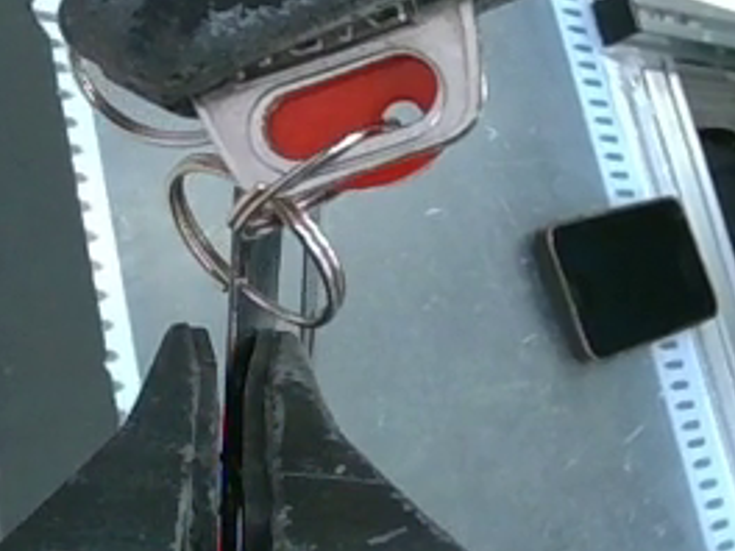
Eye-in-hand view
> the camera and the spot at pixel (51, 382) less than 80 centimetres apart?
Yes
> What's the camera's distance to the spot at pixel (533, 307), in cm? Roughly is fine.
~61 centimetres
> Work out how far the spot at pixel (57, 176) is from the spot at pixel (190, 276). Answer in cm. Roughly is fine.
~7 centimetres
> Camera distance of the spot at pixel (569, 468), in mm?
~591 millimetres
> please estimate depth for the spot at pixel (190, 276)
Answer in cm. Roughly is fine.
~46 centimetres
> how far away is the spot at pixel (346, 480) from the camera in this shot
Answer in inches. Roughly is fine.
~4 inches
